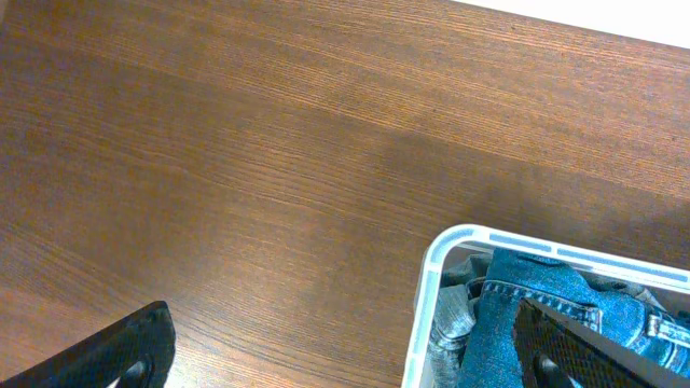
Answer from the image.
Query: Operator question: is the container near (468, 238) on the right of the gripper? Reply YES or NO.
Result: YES
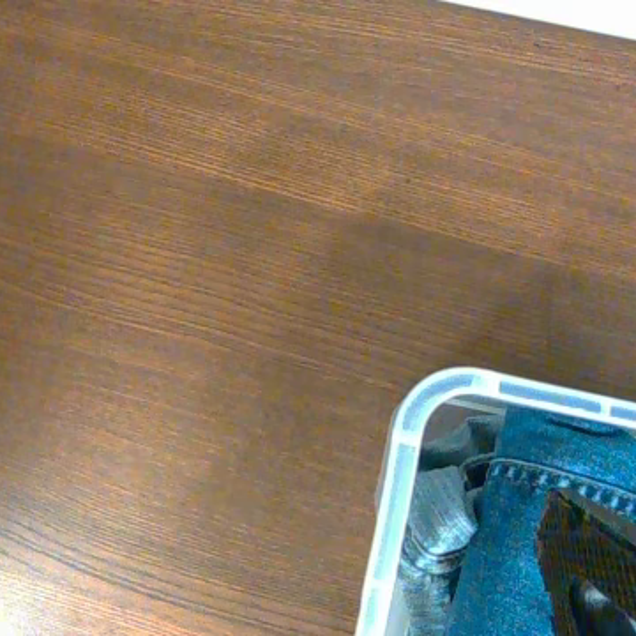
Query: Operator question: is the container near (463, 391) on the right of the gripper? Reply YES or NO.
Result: YES
